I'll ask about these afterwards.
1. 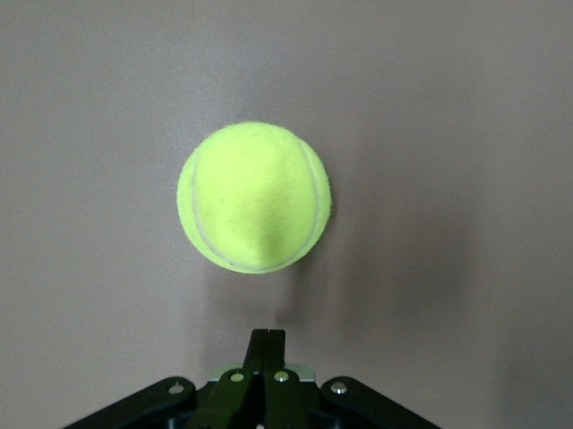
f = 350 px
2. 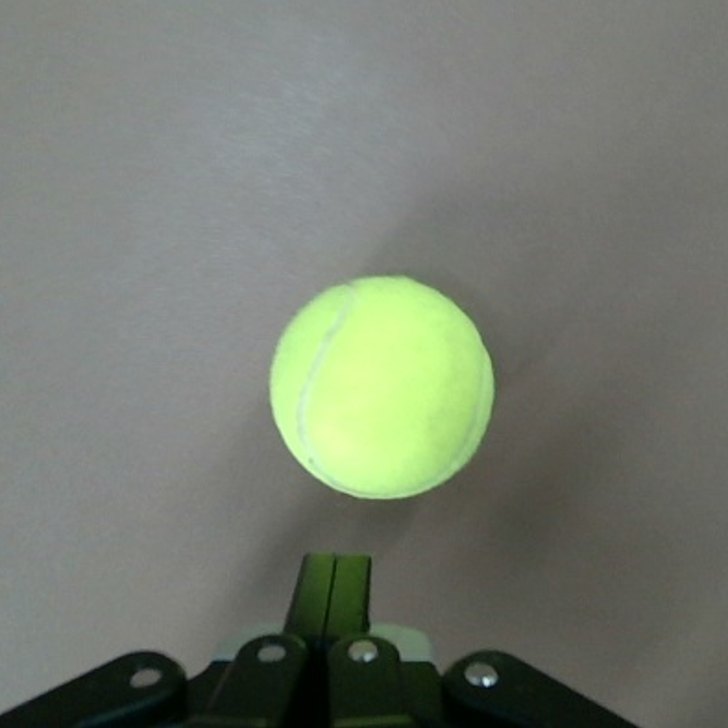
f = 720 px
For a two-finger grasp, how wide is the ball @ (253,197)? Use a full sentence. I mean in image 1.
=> The ball @ (253,197) is roughly 6.5 centimeters across.
